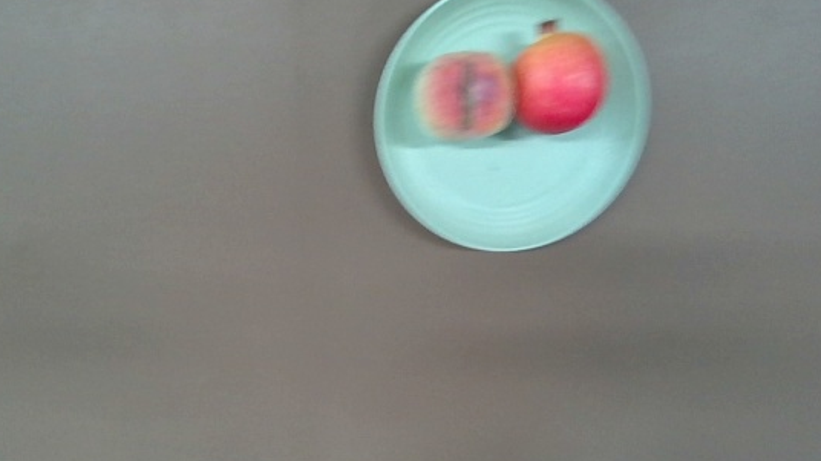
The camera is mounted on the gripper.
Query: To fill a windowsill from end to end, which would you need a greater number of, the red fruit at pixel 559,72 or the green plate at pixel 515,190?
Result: the red fruit
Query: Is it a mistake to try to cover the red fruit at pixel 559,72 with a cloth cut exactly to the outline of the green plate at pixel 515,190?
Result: no
